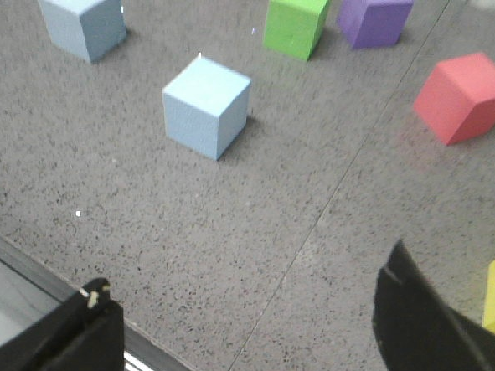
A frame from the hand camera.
Q: If paper is unrolled rightward across the image from beyond both, which of the blue block seen at (207, 98) or the red cube seen at (461, 100) vanishes under it first?
A: the blue block
Q: If the blue block seen at (207, 98) were shoved sideways into the red cube seen at (461, 100), which side of the blue block seen at (207, 98) would take the hit, right or left, as the camera sees it?
A: right
